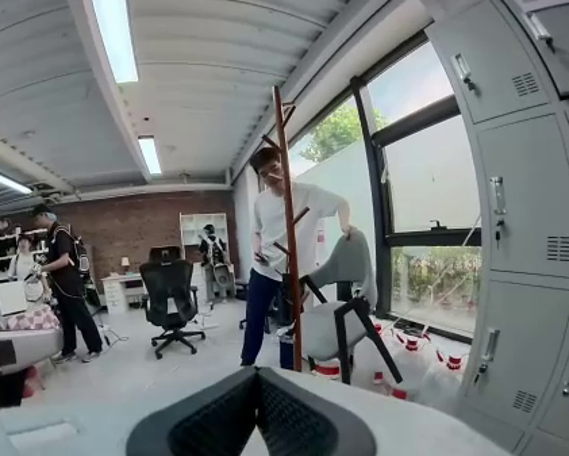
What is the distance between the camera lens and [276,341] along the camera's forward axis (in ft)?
6.703

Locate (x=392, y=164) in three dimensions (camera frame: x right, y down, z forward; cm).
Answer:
(87.5, -53.5, 160.8)

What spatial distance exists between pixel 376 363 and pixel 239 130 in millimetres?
3363

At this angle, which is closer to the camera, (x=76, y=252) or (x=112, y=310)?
(x=76, y=252)

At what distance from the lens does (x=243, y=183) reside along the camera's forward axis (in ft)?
13.551

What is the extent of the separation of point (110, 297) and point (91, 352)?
81.80 inches

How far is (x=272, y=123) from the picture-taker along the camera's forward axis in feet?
8.880

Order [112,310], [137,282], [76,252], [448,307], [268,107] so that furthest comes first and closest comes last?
[137,282], [112,310], [268,107], [76,252], [448,307]

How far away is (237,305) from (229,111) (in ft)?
10.324

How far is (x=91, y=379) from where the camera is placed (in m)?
1.049

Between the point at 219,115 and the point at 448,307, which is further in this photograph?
the point at 219,115

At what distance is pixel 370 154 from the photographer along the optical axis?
172.1 centimetres

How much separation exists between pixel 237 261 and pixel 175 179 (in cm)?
238.8

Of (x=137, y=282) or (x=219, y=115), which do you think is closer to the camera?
(x=219, y=115)

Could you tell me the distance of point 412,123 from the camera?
136.3 centimetres

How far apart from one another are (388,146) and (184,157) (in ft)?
11.149

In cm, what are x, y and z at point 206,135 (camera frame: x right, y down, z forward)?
(-119.1, -148.9, 305.6)

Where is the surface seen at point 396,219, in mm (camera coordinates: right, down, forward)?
(909, -89, 1601)

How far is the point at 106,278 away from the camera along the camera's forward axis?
313.8 centimetres

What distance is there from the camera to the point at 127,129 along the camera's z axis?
207.7cm

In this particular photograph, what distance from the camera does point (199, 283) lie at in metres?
3.819

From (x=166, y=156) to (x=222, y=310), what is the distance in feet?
9.739

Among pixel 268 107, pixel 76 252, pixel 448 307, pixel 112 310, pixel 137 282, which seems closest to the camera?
pixel 448 307
